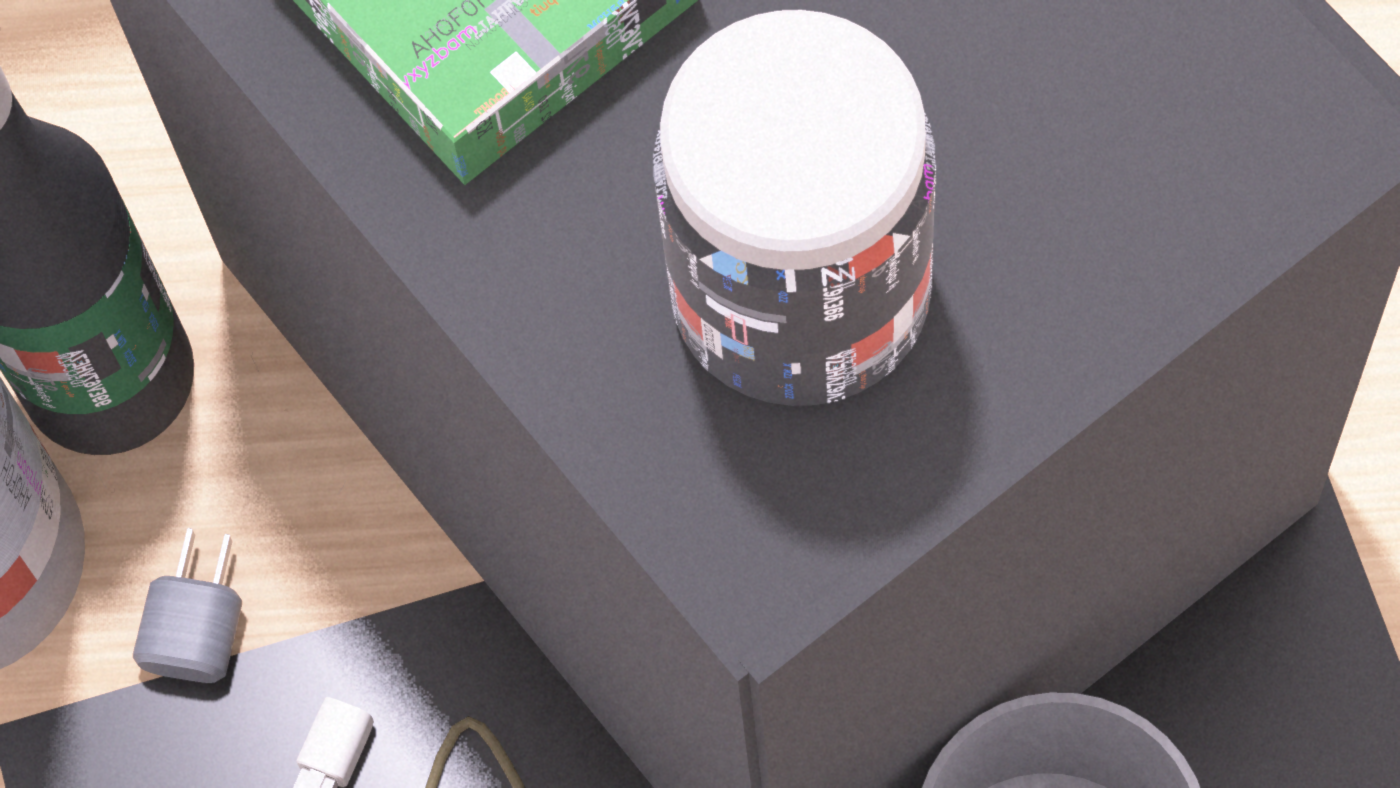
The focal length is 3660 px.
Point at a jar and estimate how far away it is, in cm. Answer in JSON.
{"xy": [796, 207], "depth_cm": 84.0}
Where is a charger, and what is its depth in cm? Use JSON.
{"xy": [189, 622], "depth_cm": 119.2}
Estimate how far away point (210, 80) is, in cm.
100.7
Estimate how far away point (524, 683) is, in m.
1.200
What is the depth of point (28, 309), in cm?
111.4
